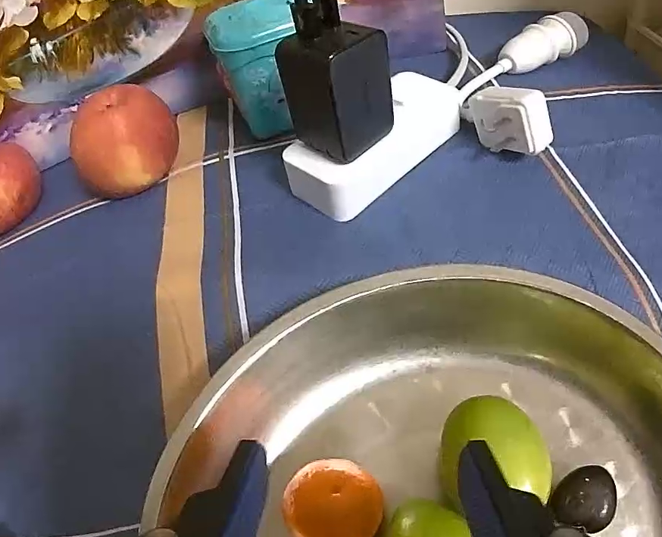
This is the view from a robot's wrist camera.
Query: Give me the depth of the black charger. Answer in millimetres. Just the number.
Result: 203
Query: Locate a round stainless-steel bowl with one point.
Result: (627, 328)
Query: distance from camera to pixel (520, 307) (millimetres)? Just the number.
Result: 180
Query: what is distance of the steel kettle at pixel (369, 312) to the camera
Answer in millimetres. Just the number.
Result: No steel kettle visible.
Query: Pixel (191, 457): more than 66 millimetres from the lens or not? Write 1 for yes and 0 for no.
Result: 1
